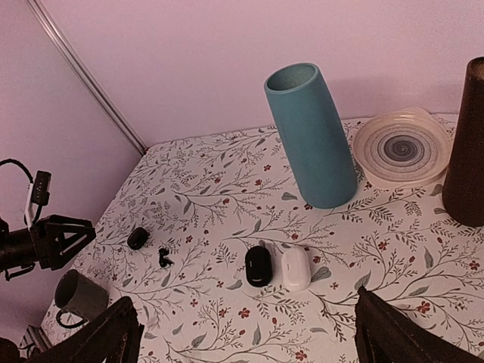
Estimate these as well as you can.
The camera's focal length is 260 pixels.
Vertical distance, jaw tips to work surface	245 mm
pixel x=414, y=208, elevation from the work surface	0 mm
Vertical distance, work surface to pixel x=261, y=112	42 mm
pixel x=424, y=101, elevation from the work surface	31 mm
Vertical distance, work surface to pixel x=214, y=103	94 mm
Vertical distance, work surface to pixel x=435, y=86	64 mm
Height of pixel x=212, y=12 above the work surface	305 mm
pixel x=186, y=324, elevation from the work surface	0 mm
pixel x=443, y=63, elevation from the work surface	113 mm
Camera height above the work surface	339 mm
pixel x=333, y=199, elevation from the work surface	27 mm
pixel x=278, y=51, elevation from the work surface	179 mm
